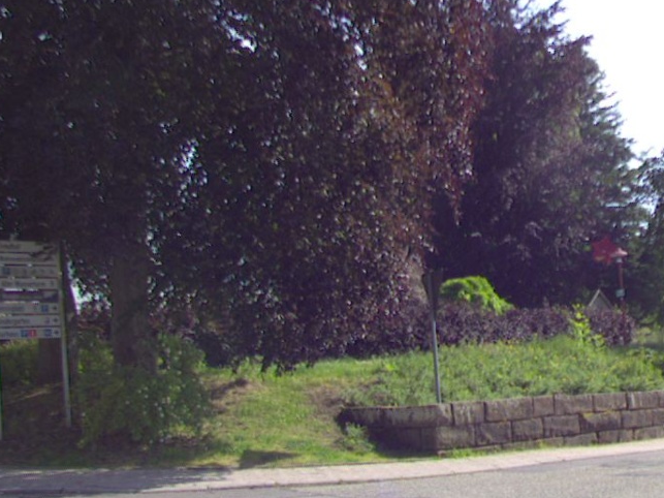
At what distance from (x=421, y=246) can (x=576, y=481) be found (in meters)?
4.99

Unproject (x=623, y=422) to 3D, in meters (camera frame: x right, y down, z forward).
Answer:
(5.20, 2.97, 17.74)

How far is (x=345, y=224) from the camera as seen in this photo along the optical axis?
44.0 feet

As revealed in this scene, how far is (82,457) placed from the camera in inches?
544

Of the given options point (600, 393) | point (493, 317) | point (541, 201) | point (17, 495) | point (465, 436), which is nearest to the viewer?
point (17, 495)

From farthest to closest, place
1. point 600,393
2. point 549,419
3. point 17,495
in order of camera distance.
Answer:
point 600,393
point 549,419
point 17,495

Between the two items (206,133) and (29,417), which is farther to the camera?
(29,417)

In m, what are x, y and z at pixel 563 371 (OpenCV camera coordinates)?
(4.49, 2.30, 19.58)

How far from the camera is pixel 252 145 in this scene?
14042 millimetres

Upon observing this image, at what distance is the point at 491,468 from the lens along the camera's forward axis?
1349 centimetres

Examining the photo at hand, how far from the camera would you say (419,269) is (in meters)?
15.1

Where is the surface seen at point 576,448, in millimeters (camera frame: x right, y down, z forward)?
(4068, 3220, 16616)

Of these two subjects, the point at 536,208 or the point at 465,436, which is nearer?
the point at 465,436

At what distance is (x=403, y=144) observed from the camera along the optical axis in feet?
45.7

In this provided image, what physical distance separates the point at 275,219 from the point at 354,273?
161 cm

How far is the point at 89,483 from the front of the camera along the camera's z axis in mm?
12234

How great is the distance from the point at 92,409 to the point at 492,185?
4508 cm

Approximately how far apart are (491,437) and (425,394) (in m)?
1.75

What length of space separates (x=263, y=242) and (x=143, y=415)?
323 cm

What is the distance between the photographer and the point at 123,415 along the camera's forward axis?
14.0 metres

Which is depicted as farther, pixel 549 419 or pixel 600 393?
pixel 600 393

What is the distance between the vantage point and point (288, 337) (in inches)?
573

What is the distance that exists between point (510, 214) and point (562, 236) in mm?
4489
